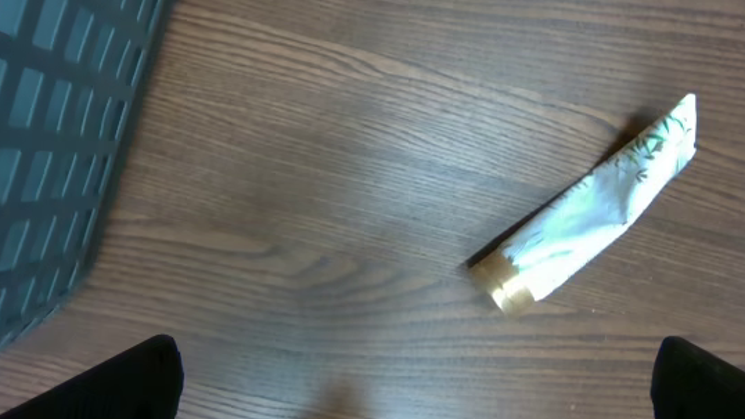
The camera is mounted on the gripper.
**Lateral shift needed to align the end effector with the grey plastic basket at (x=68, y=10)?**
left by 155mm

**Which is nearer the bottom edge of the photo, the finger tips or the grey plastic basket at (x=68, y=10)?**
the finger tips

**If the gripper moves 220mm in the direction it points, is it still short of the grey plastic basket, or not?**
no

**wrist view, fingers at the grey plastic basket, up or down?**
up

